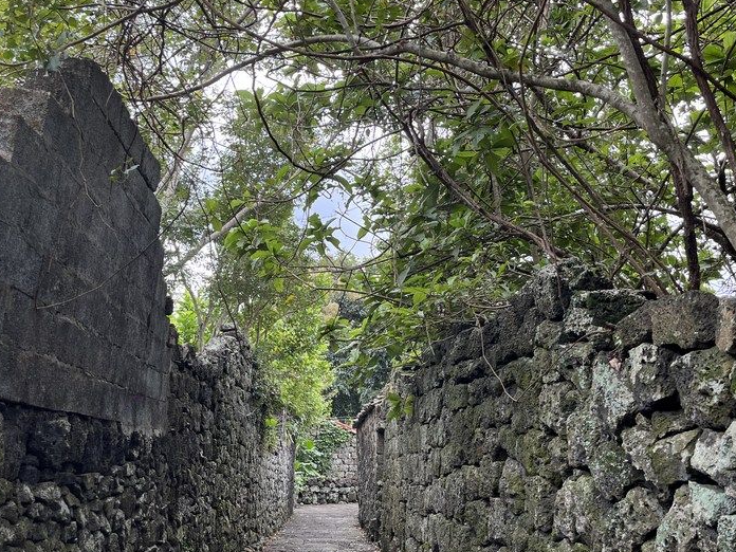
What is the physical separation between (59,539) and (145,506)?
163 centimetres

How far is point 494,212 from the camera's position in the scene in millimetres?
4088

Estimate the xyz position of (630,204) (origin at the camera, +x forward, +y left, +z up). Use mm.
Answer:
(3683, -1361, 369)

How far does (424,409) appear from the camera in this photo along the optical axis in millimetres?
6505

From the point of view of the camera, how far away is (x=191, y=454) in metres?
6.57

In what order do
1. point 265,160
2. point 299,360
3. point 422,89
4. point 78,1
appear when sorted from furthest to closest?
point 299,360
point 265,160
point 78,1
point 422,89

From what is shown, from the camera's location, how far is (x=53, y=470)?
137 inches

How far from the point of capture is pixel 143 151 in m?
4.87

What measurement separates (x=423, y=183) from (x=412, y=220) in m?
0.24

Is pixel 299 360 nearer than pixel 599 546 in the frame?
No

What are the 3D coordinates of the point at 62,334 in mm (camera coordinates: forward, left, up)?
(3604, 1536, -297)

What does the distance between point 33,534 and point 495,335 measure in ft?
8.72

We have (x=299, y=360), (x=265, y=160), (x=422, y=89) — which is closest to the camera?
(x=422, y=89)

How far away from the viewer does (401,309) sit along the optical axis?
452 cm

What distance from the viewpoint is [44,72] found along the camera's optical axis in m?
3.52

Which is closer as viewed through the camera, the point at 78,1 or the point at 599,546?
the point at 599,546

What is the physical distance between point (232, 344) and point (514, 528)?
18.5ft

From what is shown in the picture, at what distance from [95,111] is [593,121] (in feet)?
9.22

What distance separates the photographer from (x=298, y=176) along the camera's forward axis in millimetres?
3846

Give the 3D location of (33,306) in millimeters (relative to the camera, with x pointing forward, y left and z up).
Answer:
(3268, 1525, -138)

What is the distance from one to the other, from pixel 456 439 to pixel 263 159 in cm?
574

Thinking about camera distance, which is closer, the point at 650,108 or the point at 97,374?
the point at 650,108

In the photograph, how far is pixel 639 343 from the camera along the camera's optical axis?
2.38m
